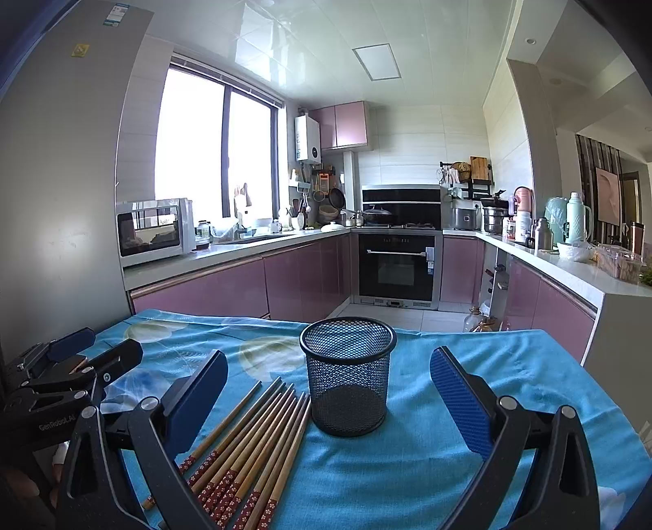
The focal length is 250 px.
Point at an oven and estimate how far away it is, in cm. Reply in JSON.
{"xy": [399, 262], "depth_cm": 233.8}
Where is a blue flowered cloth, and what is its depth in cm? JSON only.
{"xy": [401, 475], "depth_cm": 15.8}
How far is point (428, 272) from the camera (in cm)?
223.8
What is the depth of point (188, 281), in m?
0.832
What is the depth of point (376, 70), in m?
1.609
